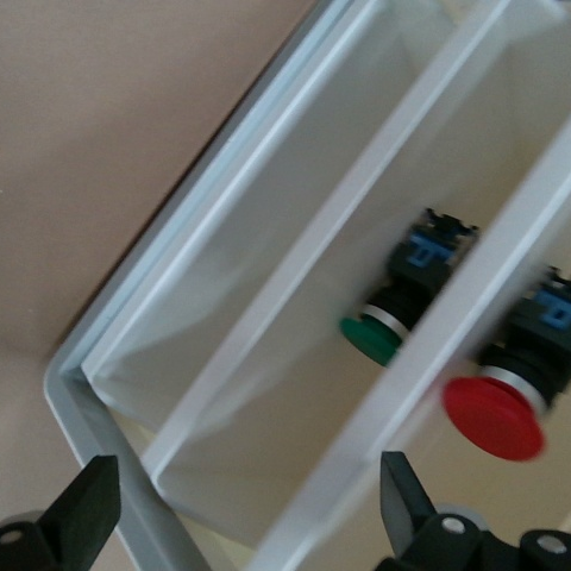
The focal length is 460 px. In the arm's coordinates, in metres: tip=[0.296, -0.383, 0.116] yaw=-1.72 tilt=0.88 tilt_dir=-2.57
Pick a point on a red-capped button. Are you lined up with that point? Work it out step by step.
Red-capped button: pixel (497, 416)
Going straight down, the gripper lands at: (251, 465)
Offset right in the image ≈ 0.081 m
Offset up in the image ≈ 0.004 m
Image right, in the arm's axes = (cos(yaw), sin(yaw)) = (cos(-1.72), sin(-1.72)) = (-0.149, -0.989)
Image up, in the arm's axes = (-sin(yaw), cos(yaw)) = (0.989, -0.149)
Move = offset right * image right + offset up * image up = 0.081 * (-0.149, -0.989) + 0.004 * (0.989, -0.149) = (-0.008, -0.081) m
New position = tip + move = (0.296, -0.383) + (-0.008, -0.081) = (0.288, -0.464) m
Distance to move = sqrt((-0.008)^2 + (-0.081)^2) = 0.081 m
Lined up (within 0.02 m)? 0.081 >= 0.02, so no
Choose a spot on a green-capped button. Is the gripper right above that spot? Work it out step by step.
Green-capped button: pixel (378, 339)
Going straight down, the gripper lands at: (251, 465)
Offset right in the image ≈ 0.089 m
Offset up in the image ≈ -0.010 m, ignoring height (the point only appears above the landing spot because of the viewpoint)
Image right, in the arm's axes = (cos(yaw), sin(yaw)) = (cos(-1.72), sin(-1.72)) = (-0.149, -0.989)
Image up, in the arm's axes = (-sin(yaw), cos(yaw)) = (0.989, -0.149)
Move = offset right * image right + offset up * image up = 0.089 * (-0.149, -0.989) + (-0.010) * (0.989, -0.149) = (-0.023, -0.087) m
New position = tip + move = (0.296, -0.383) + (-0.023, -0.087) = (0.273, -0.470) m
Distance to move = sqrt((-0.023)^2 + (-0.087)^2) = 0.090 m
Lined up (within 0.02 m)? 0.090 >= 0.02, so no
